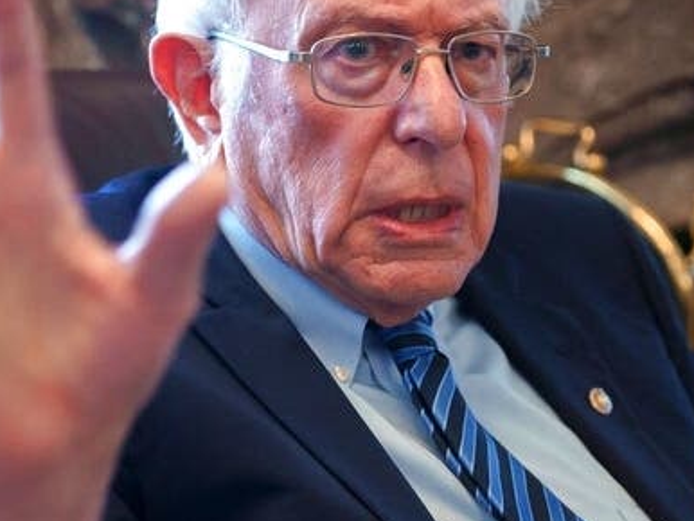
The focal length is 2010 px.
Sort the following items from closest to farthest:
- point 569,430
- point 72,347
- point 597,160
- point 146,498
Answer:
point 72,347 < point 146,498 < point 569,430 < point 597,160

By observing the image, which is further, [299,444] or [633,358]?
[633,358]

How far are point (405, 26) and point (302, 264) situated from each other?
17cm

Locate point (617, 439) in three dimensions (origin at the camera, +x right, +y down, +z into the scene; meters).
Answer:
(0.19, 0.13, 1.44)

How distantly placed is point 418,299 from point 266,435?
0.57 ft

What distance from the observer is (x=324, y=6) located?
4.38 feet

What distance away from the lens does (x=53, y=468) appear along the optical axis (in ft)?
2.54

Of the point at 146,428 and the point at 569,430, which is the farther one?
the point at 569,430

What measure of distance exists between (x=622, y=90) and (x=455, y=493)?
1311mm

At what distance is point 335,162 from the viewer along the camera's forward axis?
4.39 feet

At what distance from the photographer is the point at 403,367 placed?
4.45 feet

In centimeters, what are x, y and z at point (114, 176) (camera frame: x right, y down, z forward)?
(-17, -6, 149)

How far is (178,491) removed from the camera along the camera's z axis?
118 cm

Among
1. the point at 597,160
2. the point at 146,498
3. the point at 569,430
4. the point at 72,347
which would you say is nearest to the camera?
the point at 72,347

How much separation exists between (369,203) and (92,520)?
540 mm

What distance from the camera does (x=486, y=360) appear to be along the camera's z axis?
4.83 ft

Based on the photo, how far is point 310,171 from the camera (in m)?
1.34

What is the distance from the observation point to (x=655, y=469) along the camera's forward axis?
1.43m

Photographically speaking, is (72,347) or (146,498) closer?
(72,347)

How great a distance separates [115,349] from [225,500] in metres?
0.44

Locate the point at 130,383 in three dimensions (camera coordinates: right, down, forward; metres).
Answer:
(-0.08, 0.05, 0.77)

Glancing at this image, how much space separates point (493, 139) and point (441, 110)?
0.26 ft

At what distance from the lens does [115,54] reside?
2.29 meters
